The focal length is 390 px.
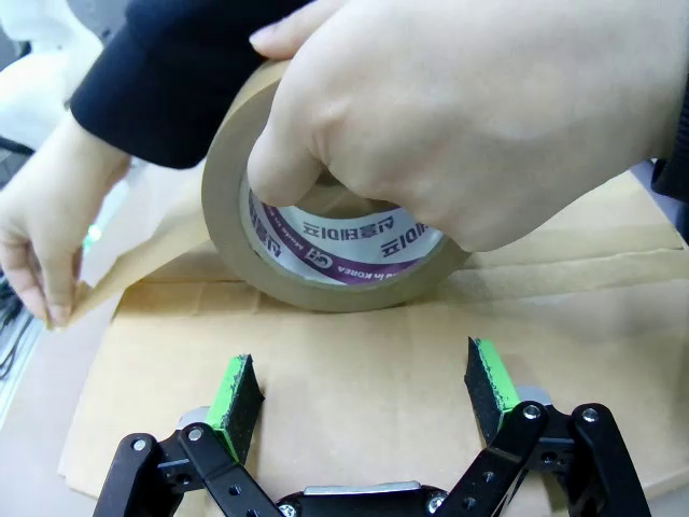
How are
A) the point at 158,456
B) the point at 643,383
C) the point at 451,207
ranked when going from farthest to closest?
the point at 643,383, the point at 451,207, the point at 158,456

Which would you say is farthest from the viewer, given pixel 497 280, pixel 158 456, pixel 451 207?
pixel 497 280

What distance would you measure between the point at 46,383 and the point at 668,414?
53.2cm

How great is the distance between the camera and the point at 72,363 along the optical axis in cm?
31.0

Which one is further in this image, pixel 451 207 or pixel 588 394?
pixel 588 394

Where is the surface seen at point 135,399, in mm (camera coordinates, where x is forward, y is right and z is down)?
(276, -170, 108)

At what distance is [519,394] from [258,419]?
178 millimetres

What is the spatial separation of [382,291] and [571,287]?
161 mm

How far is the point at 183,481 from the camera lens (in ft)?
0.412

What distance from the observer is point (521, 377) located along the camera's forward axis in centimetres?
24.7

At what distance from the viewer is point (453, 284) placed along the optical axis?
12.42 inches

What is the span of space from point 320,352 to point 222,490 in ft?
0.613

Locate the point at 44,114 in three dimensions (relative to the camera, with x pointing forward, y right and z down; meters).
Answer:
(0.429, -0.444, -0.224)

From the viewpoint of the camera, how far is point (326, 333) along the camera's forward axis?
0.300 m

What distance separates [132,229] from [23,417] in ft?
0.864

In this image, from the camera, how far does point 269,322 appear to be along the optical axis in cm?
31.5

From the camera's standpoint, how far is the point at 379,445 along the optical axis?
0.760ft

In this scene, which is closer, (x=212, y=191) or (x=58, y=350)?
(x=212, y=191)

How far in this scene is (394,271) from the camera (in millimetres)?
291

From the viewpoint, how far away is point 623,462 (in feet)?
0.299

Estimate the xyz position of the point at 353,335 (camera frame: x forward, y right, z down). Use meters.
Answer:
(0.296, 0.007, 0.053)

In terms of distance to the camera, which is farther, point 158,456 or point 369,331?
point 369,331

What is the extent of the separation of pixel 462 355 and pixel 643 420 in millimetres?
147
